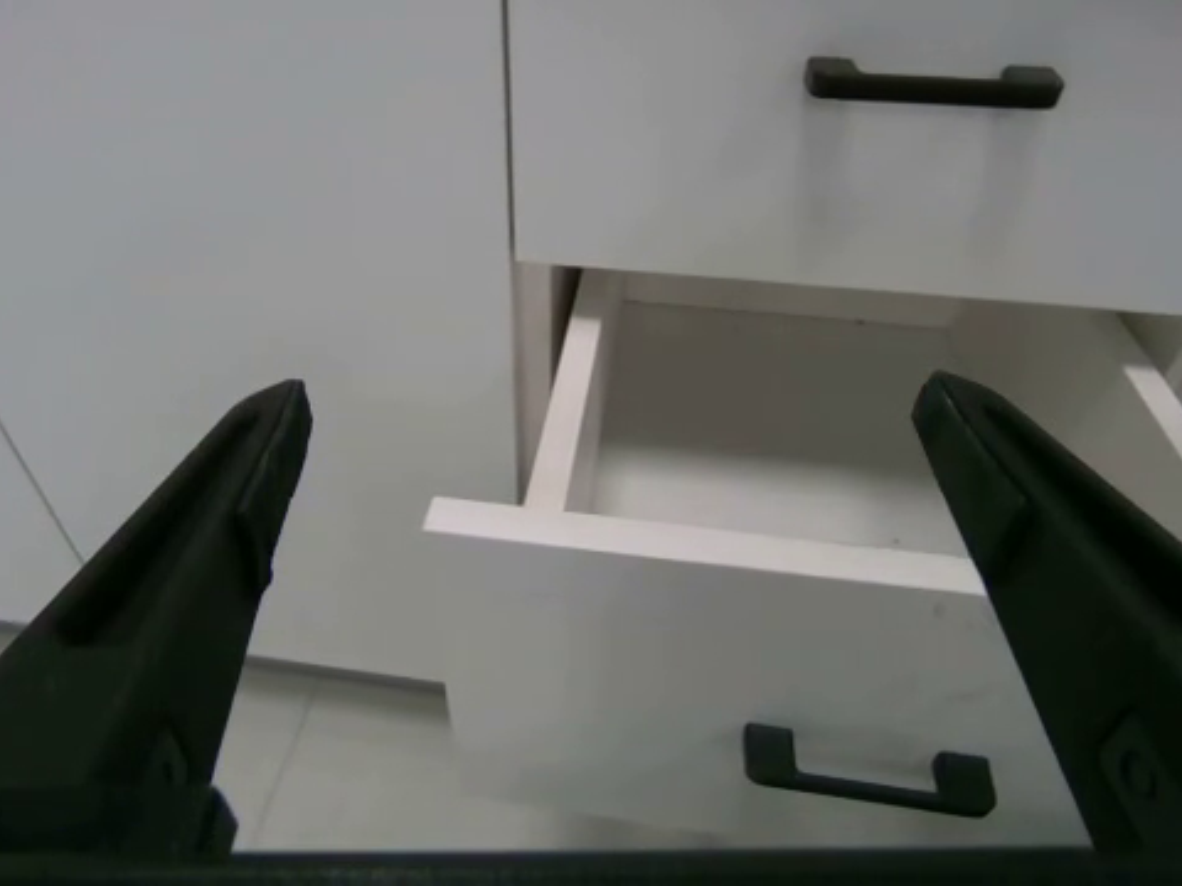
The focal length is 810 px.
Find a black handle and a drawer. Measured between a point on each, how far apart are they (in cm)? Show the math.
Black handle: pixel (934, 84), depth ≈ 32.9 cm
Drawer: pixel (764, 665), depth ≈ 32.3 cm
Difference across the image ≈ 24.8 cm
Depth difference = 32.9 - 32.3 = 0.6 cm
Distance = √(difference across the image² + depth difference²) = √(24.8² + 0.6²) = 24.8 cm
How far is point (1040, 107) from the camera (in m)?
0.331
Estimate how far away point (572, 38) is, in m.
0.354
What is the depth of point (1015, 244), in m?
0.390
